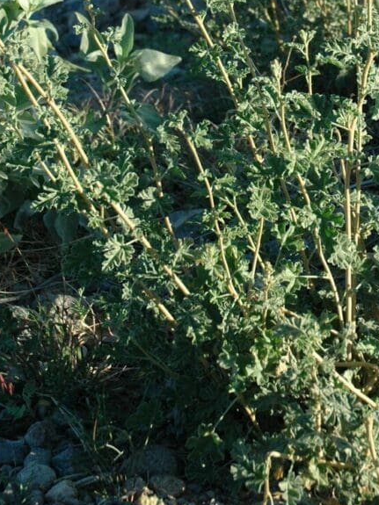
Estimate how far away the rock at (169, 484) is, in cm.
250.0
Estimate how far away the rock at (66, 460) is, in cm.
264.6
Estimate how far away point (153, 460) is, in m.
2.557
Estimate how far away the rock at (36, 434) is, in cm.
275.4
